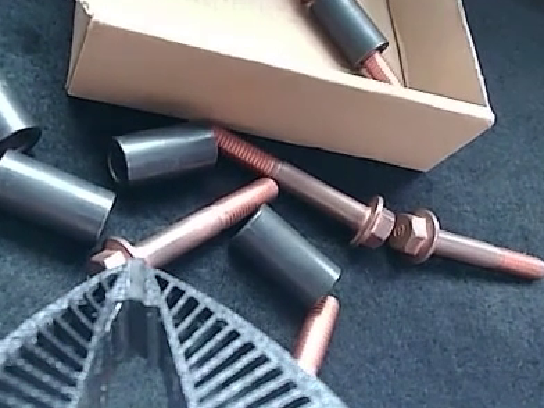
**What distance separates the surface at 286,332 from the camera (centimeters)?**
~19.7 centimeters

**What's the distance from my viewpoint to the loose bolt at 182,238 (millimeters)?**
~184 millimeters

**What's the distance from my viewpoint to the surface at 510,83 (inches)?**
~12.8 inches

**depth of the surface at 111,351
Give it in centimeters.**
~10.9 centimeters

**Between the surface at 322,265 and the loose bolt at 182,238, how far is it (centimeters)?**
~4.5 centimeters

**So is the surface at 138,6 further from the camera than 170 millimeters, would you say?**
yes

